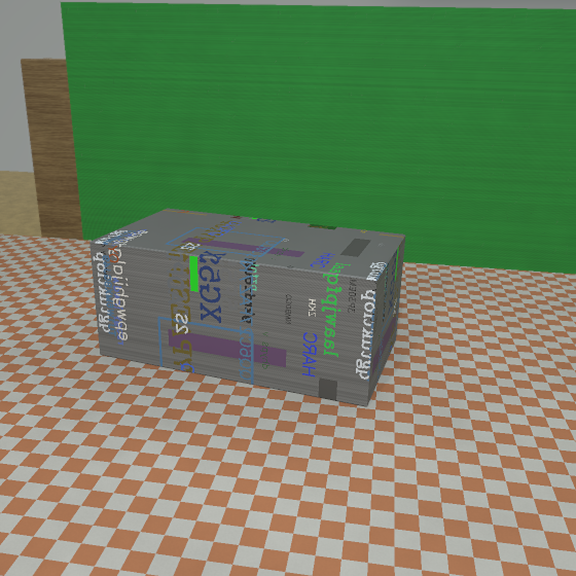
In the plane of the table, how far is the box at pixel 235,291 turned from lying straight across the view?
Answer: 19°
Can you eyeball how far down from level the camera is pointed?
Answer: 21°
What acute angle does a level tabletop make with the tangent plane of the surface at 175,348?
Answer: 90°
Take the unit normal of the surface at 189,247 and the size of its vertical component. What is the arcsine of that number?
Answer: 90°
